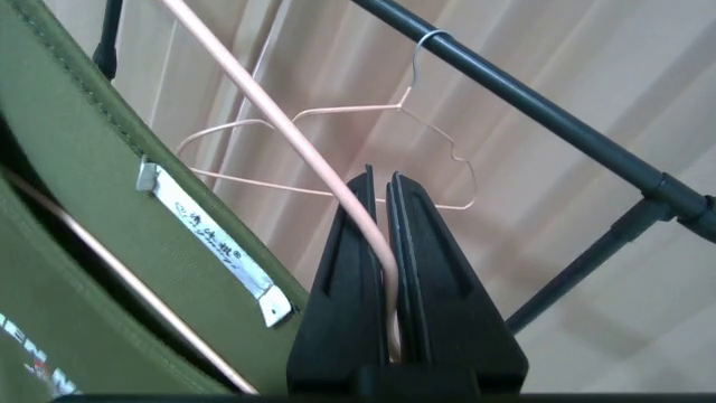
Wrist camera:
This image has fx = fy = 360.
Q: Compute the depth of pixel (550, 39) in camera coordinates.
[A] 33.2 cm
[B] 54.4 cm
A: [B] 54.4 cm
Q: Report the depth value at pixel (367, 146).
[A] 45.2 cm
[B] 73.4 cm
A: [B] 73.4 cm
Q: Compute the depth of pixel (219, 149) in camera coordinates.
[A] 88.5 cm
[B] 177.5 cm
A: [A] 88.5 cm
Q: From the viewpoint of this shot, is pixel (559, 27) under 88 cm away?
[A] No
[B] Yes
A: [B] Yes
